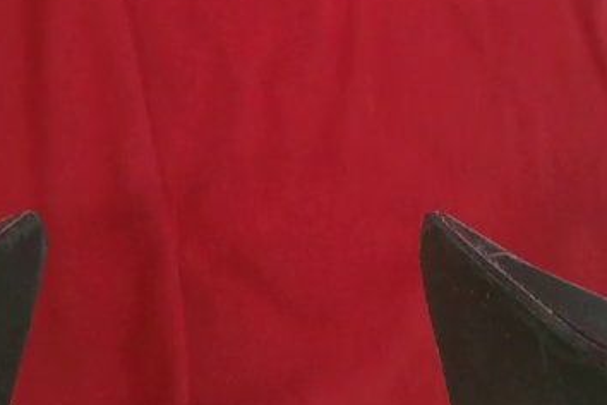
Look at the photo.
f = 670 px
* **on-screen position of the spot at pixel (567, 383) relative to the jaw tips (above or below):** below
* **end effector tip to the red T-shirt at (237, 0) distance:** 20.5 cm
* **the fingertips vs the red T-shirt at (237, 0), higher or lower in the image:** lower
